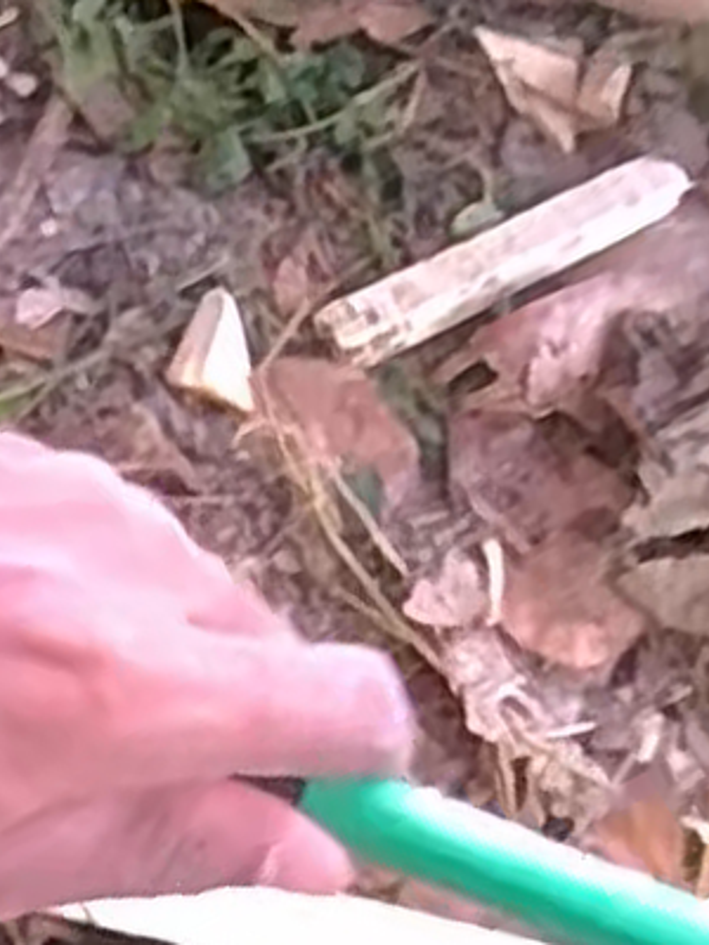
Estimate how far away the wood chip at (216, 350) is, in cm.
52.0
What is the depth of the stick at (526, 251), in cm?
53.4
